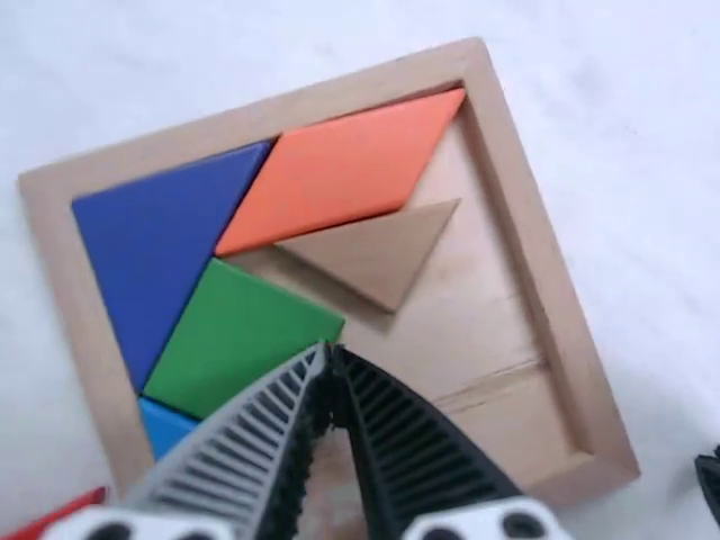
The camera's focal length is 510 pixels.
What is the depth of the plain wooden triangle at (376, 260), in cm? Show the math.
Real size ≈ 2.6 cm
Edge pixels: (366, 219), (389, 313)
Size in the image = √((389 - 366)² + (313 - 219)²) = 97 px
Distance = focal length × real size / size in the image = 510 × 2.6 / 97 = 13.7 cm
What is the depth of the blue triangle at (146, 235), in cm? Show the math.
Real size ≈ 3.7 cm
Edge pixels: (76, 198), (205, 267)
Size in the image = √((205 - 76)² + (267 - 198)²) = 146 px
Distance = focal length × real size / size in the image = 510 × 3.7 / 146 = 12.9 cm
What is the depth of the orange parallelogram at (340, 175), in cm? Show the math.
Real size ≈ 2.8 cm
Edge pixels: (326, 121), (352, 222)
Size in the image = √((352 - 326)² + (222 - 121)²) = 104 px
Distance = focal length × real size / size in the image = 510 × 2.8 / 104 = 13.7 cm
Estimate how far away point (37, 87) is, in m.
0.14
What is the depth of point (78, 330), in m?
0.13
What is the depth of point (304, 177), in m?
0.14
